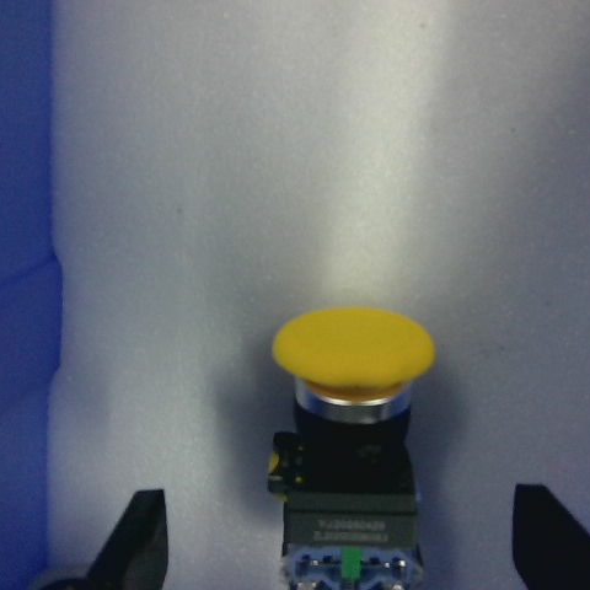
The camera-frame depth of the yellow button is 139 mm.
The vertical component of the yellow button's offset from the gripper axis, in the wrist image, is 47 mm up.
